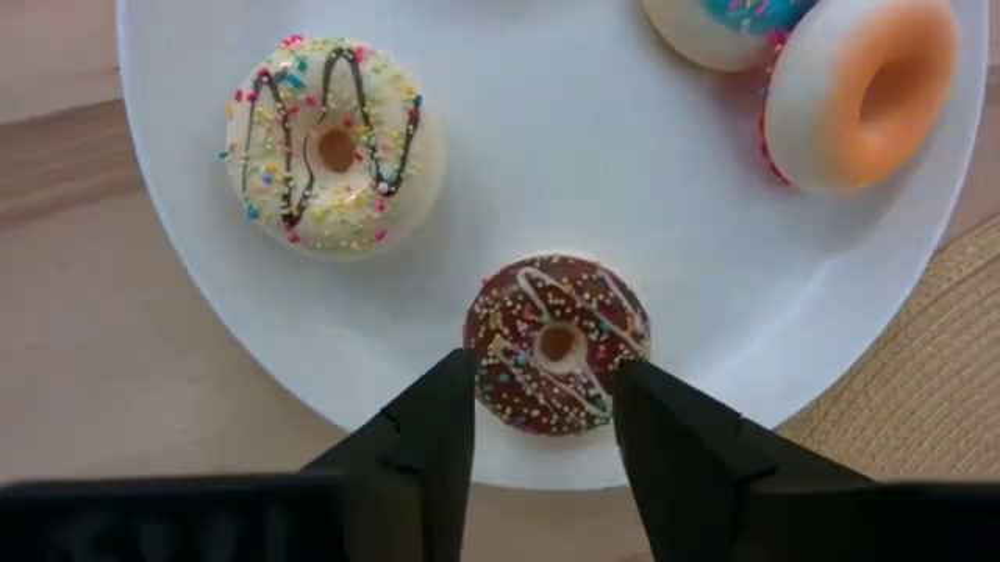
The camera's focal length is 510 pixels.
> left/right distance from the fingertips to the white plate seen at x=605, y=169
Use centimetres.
right by 1.7 cm
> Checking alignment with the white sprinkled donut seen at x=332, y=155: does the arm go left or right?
left
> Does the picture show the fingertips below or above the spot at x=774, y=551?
above
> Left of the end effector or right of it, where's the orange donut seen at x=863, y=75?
right
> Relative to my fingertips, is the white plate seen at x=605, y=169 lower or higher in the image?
higher
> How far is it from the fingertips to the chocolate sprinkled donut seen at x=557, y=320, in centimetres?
1.4 cm
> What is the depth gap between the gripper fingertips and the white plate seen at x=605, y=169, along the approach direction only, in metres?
0.041 m
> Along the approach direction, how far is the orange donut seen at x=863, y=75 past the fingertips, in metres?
0.023 m
